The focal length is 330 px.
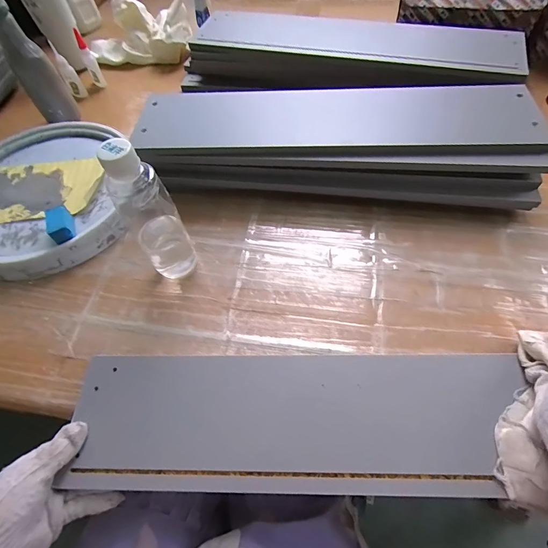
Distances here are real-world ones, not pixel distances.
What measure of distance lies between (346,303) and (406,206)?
0.625ft

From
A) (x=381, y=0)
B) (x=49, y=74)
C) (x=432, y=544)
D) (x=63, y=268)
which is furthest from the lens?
(x=432, y=544)

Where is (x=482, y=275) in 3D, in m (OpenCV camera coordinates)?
(0.266, 0.002, 0.422)

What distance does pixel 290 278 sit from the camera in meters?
0.434

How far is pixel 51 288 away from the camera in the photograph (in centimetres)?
44.8

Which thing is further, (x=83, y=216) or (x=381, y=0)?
(x=381, y=0)

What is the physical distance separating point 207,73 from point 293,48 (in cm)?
18.6

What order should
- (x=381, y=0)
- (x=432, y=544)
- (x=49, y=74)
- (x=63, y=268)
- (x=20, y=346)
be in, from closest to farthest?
1. (x=20, y=346)
2. (x=63, y=268)
3. (x=49, y=74)
4. (x=381, y=0)
5. (x=432, y=544)

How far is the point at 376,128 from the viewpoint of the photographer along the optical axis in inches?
29.70

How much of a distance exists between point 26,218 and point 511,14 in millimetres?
872

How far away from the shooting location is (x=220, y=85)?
28.30 inches

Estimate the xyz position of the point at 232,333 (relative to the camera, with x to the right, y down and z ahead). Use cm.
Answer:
(-5.0, 7.2, 40.2)

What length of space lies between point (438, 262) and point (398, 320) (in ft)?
0.342

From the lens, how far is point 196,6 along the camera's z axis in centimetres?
71.7

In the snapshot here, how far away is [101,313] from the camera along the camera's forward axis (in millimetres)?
417

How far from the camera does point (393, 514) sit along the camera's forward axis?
0.939 meters

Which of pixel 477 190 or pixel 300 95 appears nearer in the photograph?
pixel 477 190

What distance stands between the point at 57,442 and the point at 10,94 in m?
0.755

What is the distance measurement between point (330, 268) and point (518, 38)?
512 millimetres

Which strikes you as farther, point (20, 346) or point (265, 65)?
point (265, 65)

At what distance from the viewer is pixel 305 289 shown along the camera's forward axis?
42.6 centimetres

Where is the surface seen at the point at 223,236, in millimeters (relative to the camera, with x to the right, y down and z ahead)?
(-73, -54, 482)

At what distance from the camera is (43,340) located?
401mm
